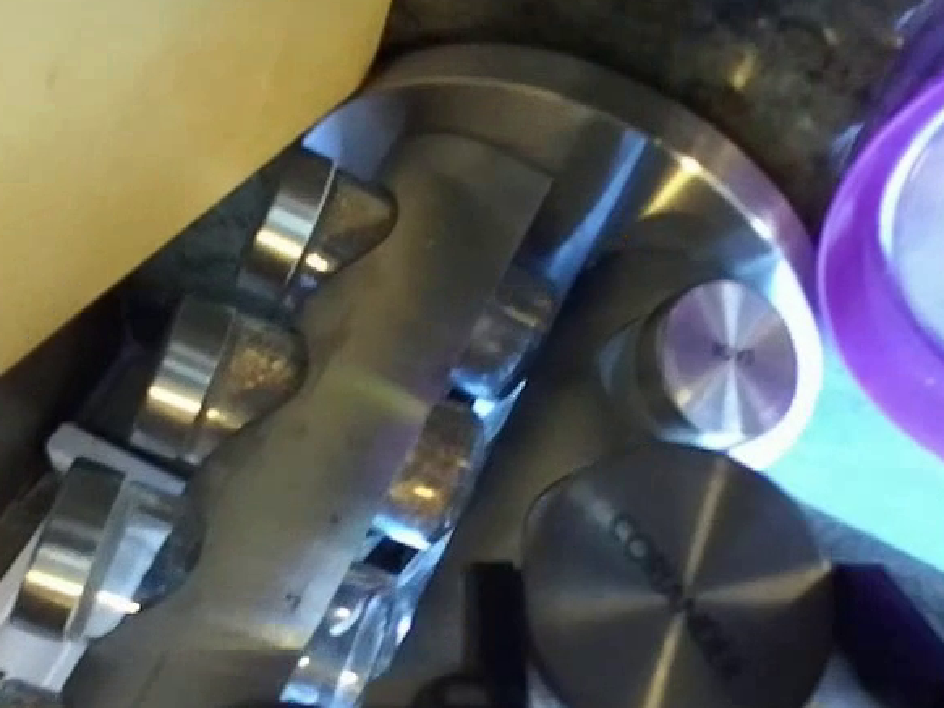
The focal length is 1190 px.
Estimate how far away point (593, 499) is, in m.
0.159
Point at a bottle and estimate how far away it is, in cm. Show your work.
Pixel: (680, 600)
Opposite edges: (523, 600), (831, 600)
Size in pixels = 831 - 523 = 308 px
Physical size ≈ 4.0 cm
Distance from the camera = focal length · physical size / size in pixels = 1190 · 4.0 / 308 = 15.5 cm
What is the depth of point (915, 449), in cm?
42.1
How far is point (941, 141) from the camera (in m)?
0.305
